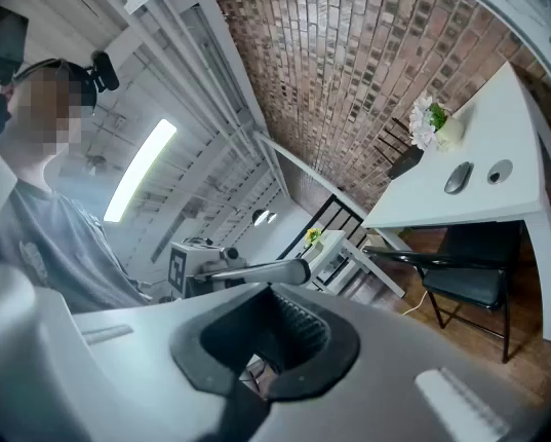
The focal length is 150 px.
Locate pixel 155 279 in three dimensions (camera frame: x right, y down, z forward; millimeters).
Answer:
(-2975, 1512, 3220)

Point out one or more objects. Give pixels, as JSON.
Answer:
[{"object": "mouse", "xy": [459, 177]}]

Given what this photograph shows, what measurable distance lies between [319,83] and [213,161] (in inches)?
79.70

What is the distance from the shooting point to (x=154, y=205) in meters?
2.275

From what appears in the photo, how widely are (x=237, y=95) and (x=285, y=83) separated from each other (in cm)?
140.9

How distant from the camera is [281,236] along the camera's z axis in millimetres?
4928

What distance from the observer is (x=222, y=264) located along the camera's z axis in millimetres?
190

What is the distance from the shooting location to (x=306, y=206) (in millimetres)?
4514

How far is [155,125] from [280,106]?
1.258 metres

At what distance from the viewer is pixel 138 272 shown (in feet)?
9.061

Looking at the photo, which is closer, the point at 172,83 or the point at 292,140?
the point at 172,83

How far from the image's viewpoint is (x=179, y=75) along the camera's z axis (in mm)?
875

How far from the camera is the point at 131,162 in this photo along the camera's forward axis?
3.345ft

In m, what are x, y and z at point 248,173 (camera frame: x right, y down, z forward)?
(-0.717, -1.279, 3.997)

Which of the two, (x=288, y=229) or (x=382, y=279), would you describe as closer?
(x=382, y=279)

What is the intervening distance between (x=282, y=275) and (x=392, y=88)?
3.325 feet

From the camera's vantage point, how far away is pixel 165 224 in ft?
8.311

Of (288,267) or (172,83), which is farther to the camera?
(172,83)
